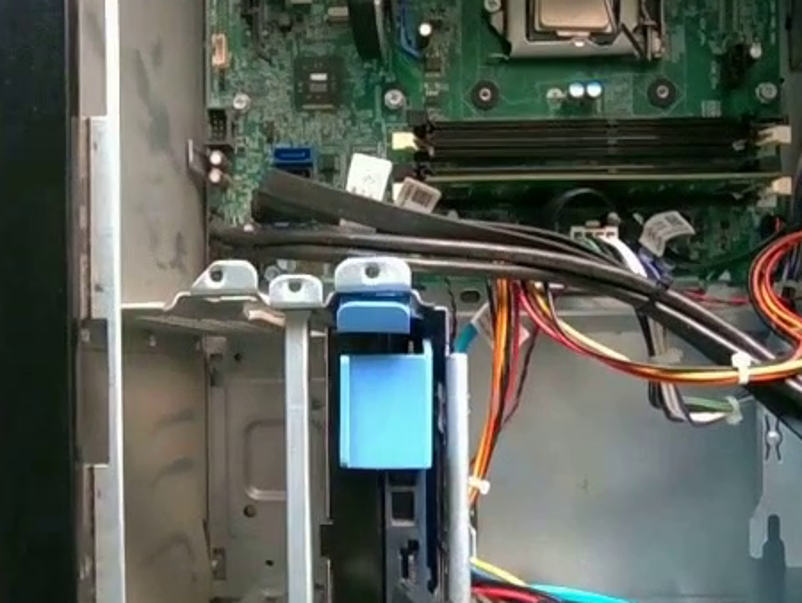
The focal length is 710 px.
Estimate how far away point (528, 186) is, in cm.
27.4
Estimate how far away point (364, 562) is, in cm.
16.6
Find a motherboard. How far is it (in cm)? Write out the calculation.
Location: (521, 66)
Edge pixels: (209, 99), (781, 99)
Span in the image = 781 - 209 = 572 px
True span ≈ 24.3 cm
Distance from the camera = focal length * true span / span in the image = 710 * 24.3 / 572 = 30.2 cm
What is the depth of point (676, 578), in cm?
31.6
